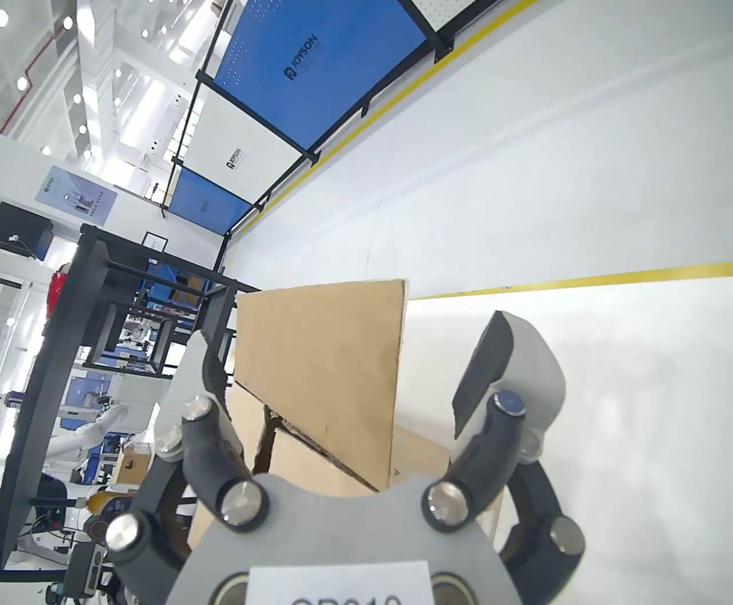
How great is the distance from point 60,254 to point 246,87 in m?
3.111

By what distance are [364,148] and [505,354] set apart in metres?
2.333

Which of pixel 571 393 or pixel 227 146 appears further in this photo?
pixel 227 146

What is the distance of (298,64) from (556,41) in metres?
1.685

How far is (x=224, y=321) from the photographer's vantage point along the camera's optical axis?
75.7 cm

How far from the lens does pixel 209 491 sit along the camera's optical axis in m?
0.061

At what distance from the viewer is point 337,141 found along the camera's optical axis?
2521 mm

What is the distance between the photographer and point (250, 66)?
1990mm

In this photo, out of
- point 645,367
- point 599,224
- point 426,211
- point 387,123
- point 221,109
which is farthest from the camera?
point 221,109

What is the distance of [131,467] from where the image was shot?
1.407 meters

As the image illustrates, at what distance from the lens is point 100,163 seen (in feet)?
12.183

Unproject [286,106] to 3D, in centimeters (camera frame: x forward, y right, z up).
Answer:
(231.8, -66.5, 168.5)

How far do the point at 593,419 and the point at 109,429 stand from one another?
192.5cm

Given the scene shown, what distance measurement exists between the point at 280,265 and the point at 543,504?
2.721m

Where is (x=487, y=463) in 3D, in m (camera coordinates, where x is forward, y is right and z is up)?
(0.065, 0.029, -0.038)

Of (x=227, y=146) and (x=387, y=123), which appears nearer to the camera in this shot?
(x=387, y=123)

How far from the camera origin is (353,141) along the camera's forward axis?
2.288 m

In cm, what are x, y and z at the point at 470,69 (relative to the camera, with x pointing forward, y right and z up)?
(145.8, 60.3, 129.2)

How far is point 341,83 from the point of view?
2054 millimetres

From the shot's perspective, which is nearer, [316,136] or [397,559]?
[397,559]

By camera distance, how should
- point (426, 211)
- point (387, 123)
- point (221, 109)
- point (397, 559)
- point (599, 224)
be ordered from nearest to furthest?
point (397, 559), point (599, 224), point (426, 211), point (387, 123), point (221, 109)

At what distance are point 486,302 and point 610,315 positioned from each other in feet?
0.358

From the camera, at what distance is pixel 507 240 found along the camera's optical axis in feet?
3.356
